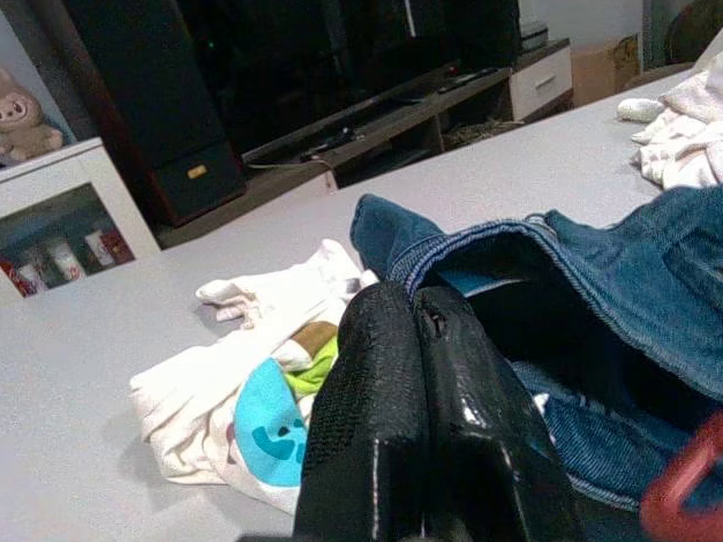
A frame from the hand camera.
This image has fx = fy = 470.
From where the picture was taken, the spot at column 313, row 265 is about 505 mm away.
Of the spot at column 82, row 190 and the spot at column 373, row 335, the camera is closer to the spot at column 373, row 335.
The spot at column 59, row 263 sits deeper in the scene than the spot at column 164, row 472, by 758 mm.
